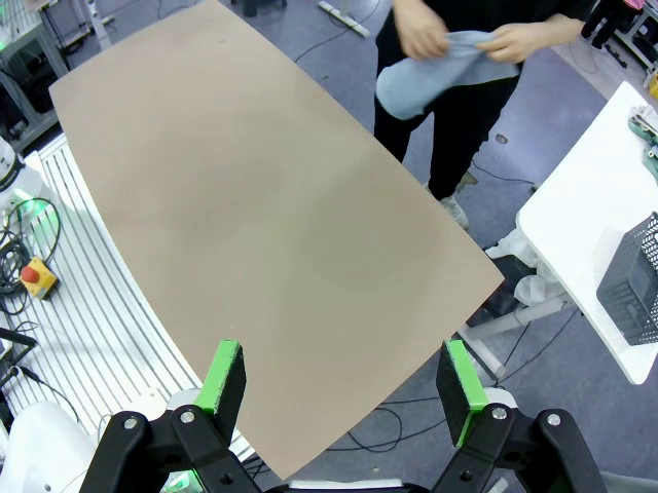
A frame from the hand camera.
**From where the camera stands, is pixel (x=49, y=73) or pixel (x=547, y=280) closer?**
Pixel (x=547, y=280)

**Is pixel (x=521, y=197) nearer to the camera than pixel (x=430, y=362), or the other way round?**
Pixel (x=430, y=362)

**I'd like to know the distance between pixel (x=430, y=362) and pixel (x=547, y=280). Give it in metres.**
Roughly 0.63 m

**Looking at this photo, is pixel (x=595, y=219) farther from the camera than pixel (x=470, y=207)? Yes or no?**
No

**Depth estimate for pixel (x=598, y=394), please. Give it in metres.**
Roughly 1.56 m

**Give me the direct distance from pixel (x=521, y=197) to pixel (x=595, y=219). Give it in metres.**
Roughly 1.16 m

